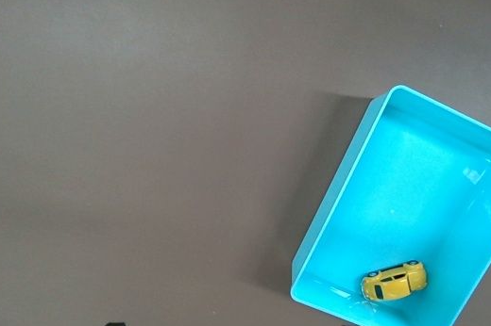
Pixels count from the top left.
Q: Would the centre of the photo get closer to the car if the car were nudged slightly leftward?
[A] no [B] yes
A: B
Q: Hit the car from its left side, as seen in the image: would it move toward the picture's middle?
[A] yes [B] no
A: B
